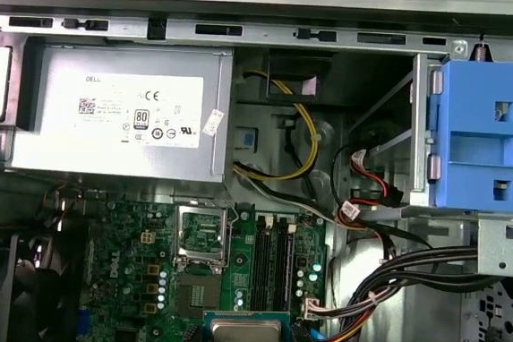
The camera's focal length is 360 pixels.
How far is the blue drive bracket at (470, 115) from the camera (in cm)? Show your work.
Real span ≈ 8.2 cm
Opposite edges: (470, 61), (470, 209)
Apparent span = 209 − 61 = 148 px
Depth = focal length × real span / apparent span = 360 × 8.2 / 148 = 19.9 cm
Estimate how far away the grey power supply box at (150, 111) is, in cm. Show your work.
Real span ≈ 11.7 cm
Opposite edges: (36, 105), (228, 116)
Apparent span = √((228 − 36)² + (116 − 105)²) = 192 px
Depth = focal length × real span / apparent span = 360 × 11.7 / 192 = 21.9 cm
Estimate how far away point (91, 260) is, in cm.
34.9
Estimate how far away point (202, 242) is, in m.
0.34
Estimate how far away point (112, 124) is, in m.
0.21
